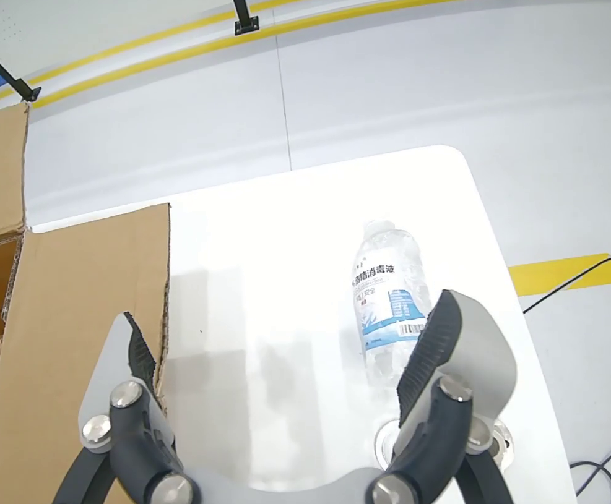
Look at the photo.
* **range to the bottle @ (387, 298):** 253 mm
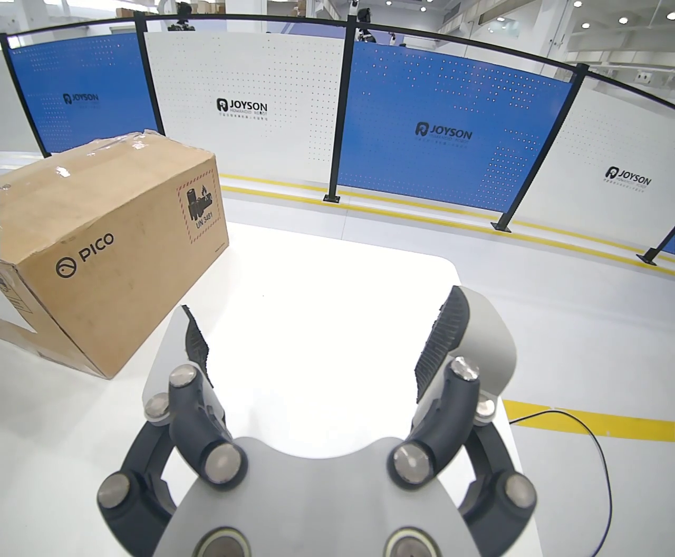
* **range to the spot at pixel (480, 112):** 1679 mm
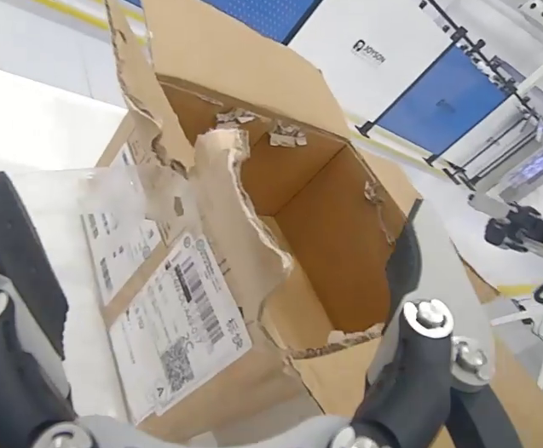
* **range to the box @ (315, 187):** 560 mm
